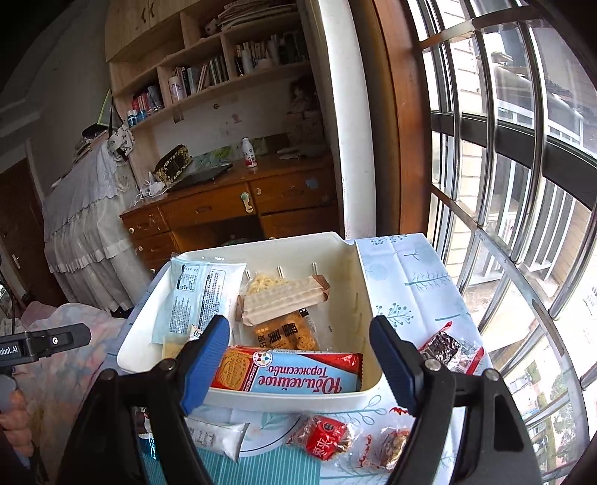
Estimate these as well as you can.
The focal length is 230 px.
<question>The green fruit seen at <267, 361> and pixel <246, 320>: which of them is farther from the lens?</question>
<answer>not visible</answer>
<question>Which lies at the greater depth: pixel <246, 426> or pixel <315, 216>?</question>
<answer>pixel <315, 216></answer>
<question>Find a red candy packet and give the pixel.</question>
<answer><324, 436></answer>
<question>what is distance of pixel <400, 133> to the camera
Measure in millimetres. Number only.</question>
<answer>456</answer>
